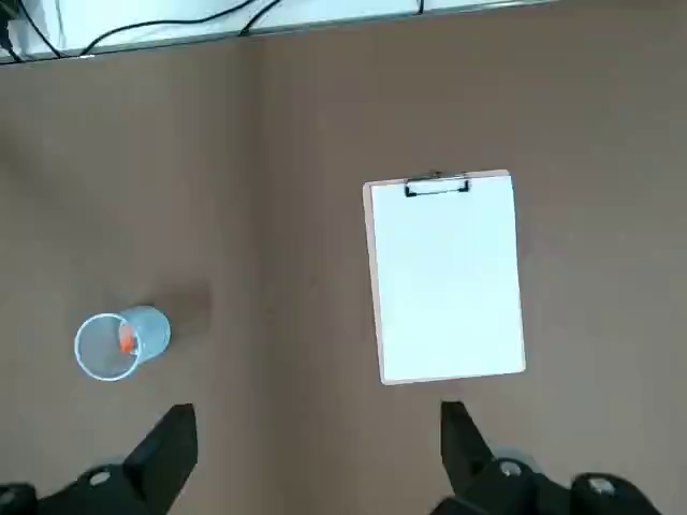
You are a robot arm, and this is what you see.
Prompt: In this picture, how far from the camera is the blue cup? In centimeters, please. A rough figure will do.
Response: 59 centimeters

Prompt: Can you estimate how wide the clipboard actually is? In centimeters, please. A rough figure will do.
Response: 22 centimeters

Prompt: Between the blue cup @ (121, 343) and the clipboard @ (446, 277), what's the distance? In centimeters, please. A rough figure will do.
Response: 48 centimeters

